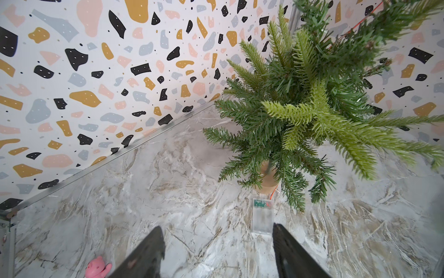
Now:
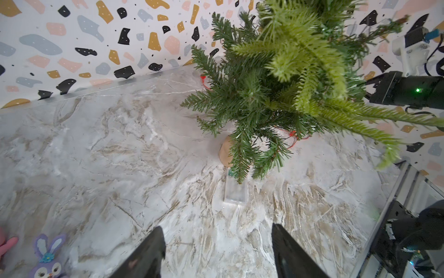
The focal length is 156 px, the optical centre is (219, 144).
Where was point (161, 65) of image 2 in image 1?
[192, 106]
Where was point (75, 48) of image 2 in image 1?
[132, 113]
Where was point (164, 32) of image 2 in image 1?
[192, 81]
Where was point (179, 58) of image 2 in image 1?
[205, 97]
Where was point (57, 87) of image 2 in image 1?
[121, 143]
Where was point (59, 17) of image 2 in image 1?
[122, 97]
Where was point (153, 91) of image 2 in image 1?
[188, 131]
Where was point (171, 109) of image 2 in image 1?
[205, 144]
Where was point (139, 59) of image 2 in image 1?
[175, 107]
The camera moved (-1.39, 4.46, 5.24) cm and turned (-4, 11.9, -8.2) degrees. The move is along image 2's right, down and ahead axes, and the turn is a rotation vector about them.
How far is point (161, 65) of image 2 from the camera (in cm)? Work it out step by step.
Match in image 1: (192, 106)
Lens distortion: small, but non-square pixels can throw off triangulation
Depth by eye ≈ 54.0 cm
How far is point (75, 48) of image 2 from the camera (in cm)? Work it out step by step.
Match in image 1: (132, 113)
Lens distortion: small, but non-square pixels can throw off triangulation
Depth by eye ≈ 37.5 cm
